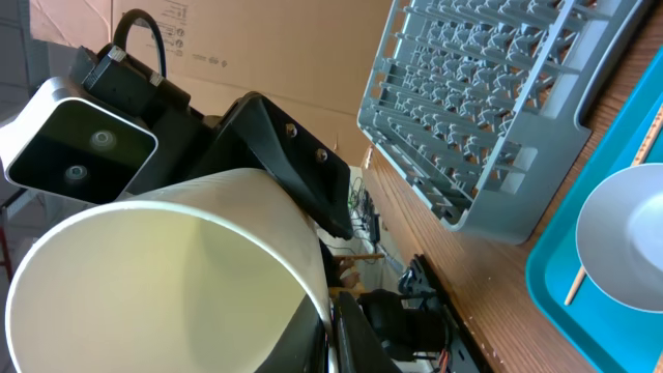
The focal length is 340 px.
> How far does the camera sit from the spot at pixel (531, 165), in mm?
Around 386 mm.
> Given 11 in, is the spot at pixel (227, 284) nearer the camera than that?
yes
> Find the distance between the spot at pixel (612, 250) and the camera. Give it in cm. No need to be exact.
Estimated at 32 cm.
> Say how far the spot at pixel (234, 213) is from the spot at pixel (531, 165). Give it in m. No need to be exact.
Just about 0.40 m.
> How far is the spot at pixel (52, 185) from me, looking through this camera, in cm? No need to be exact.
I'd estimate 14 cm.
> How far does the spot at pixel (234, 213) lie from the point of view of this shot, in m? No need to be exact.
0.08 m.
